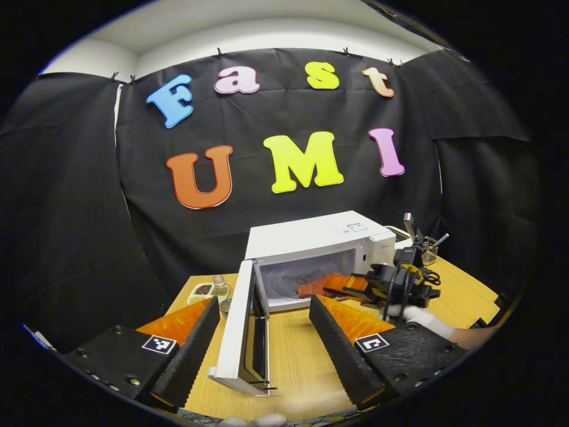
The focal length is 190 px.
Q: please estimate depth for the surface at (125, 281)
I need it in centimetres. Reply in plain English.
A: About 57.0 cm.
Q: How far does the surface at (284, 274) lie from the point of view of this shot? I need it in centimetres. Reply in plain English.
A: 64.0 cm, roughly.
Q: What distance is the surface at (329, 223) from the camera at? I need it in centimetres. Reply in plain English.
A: Looks like 58.4 cm.
